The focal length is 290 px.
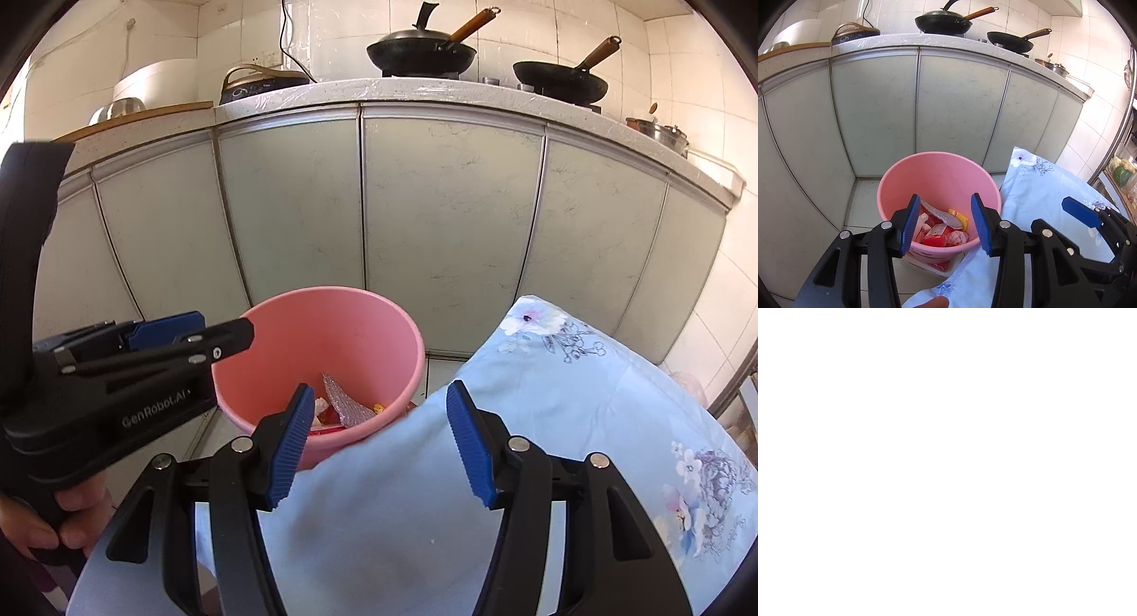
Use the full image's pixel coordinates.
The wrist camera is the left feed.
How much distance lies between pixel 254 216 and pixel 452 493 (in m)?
0.75

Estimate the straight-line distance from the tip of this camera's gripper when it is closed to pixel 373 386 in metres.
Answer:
0.31

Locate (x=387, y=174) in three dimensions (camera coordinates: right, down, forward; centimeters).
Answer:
(1.5, -30.1, 58.6)

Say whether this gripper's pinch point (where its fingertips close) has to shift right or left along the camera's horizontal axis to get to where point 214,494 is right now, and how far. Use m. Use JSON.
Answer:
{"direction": "left", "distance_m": 0.042}

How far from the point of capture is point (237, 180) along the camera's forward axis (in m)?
0.63

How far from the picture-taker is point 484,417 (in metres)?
0.09

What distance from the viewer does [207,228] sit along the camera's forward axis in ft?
2.06

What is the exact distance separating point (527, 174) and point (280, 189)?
0.57 metres

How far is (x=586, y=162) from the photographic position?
1.532 feet

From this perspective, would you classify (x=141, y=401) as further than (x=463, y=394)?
No

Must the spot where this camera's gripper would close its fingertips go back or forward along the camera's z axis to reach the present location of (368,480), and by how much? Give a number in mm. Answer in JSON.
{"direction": "forward", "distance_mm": 59}

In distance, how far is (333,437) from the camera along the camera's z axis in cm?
20.7

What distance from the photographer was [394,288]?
76.5 centimetres

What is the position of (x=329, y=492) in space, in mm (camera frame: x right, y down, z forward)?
(-36, 128, 178)

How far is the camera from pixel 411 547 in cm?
14.9

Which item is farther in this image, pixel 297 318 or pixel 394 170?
pixel 394 170

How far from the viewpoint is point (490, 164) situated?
53.0 cm

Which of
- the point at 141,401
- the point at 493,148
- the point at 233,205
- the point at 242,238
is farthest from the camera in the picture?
the point at 242,238

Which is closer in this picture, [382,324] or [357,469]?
[357,469]

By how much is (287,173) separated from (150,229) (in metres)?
0.34

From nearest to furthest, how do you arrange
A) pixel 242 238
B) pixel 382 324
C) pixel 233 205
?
pixel 382 324 → pixel 233 205 → pixel 242 238

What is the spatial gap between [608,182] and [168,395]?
31.37 inches

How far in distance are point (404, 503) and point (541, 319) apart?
10.53 inches

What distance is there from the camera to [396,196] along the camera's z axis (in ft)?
2.02

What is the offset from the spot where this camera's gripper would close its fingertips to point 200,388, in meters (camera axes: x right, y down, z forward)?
(-0.066, -0.009, -0.041)

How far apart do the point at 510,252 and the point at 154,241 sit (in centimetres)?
80.4

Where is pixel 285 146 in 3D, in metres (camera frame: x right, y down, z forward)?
(-0.219, -0.383, 0.571)
